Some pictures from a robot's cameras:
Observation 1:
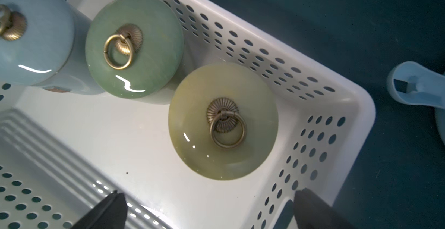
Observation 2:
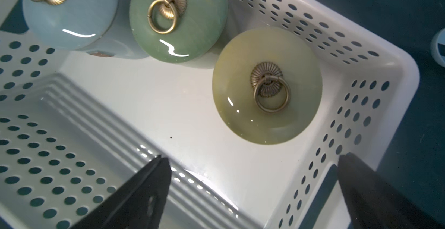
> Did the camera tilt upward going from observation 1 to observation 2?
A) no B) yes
A) no
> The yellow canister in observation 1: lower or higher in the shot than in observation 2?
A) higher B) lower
B) lower
